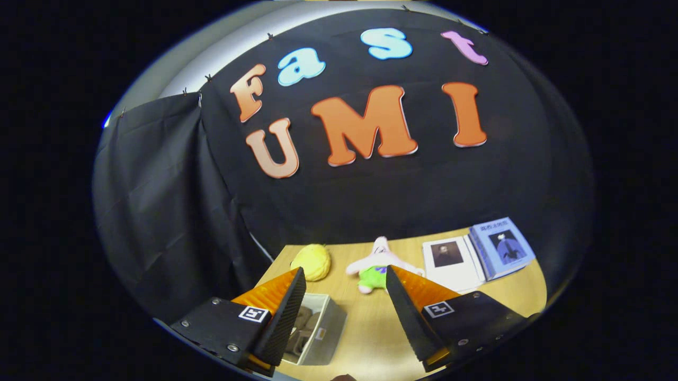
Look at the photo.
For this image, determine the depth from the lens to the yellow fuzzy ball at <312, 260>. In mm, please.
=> Somewhere near 586 mm.
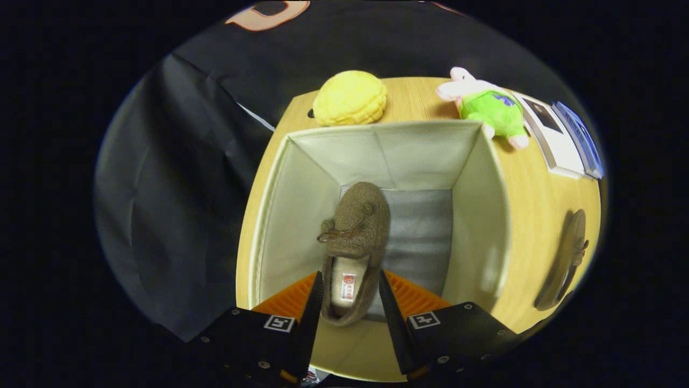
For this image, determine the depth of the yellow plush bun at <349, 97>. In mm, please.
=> Somewhere near 261 mm.
